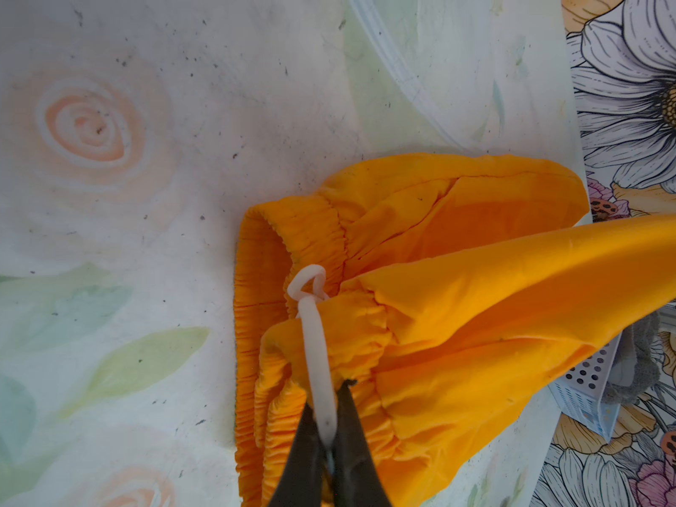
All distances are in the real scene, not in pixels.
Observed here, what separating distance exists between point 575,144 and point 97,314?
633 mm

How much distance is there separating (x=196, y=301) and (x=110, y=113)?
89 mm

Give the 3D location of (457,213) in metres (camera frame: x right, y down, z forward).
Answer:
(0.099, -0.032, 0.239)

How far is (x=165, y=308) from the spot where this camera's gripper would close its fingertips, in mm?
98

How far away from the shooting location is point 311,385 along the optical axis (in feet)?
0.27

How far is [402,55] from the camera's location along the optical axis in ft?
0.69

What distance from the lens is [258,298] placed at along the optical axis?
0.16 metres

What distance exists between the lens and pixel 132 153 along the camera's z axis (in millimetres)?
123

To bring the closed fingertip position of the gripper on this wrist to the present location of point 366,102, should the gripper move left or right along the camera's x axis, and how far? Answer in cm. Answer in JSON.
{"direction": "right", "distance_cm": 2.3}

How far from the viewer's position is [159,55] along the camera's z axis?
0.12 m

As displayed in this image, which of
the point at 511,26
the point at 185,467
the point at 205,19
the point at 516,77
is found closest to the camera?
the point at 205,19

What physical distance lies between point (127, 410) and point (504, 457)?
1.879 ft

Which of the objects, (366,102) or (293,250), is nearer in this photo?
(293,250)

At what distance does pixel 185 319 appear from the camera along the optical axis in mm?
149

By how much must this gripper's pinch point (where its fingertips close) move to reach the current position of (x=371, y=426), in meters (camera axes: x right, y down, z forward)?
(0.016, 0.010, 0.009)

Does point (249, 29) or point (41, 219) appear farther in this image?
point (249, 29)

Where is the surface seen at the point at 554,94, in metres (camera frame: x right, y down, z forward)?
(0.295, -0.203, 0.392)

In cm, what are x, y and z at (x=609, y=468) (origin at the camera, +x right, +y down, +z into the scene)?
(60.3, 44.5, 66.8)

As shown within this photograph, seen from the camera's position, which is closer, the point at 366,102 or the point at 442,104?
the point at 366,102

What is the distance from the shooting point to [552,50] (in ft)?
1.20

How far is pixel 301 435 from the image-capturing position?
0.07 m

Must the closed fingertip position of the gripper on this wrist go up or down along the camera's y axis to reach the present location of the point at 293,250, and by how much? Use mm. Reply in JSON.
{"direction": "up", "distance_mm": 49}

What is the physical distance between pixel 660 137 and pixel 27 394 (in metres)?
0.72

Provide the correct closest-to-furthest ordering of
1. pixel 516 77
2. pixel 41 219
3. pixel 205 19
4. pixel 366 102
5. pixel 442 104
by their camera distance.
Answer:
pixel 41 219 → pixel 205 19 → pixel 366 102 → pixel 442 104 → pixel 516 77

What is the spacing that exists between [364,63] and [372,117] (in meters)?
0.03

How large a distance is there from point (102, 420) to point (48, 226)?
0.09m

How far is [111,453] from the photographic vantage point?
0.14 metres
